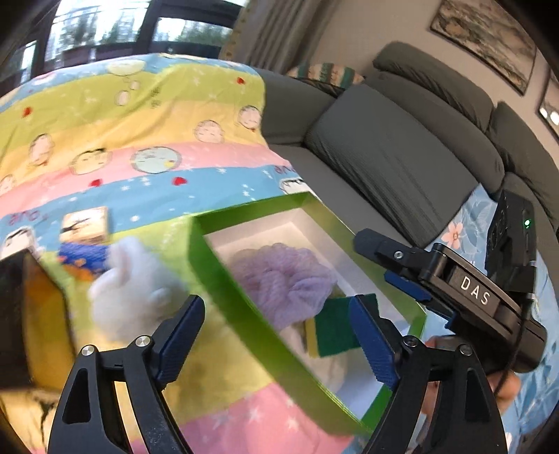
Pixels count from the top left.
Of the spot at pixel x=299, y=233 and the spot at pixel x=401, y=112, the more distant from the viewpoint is the spot at pixel x=401, y=112.
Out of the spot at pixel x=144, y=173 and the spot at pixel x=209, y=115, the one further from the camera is the spot at pixel x=209, y=115.
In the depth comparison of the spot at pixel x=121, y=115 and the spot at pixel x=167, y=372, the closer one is the spot at pixel x=167, y=372.
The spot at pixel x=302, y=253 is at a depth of 25.6 centimetres.
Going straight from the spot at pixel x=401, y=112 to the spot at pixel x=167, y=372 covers 84.9 centimetres.
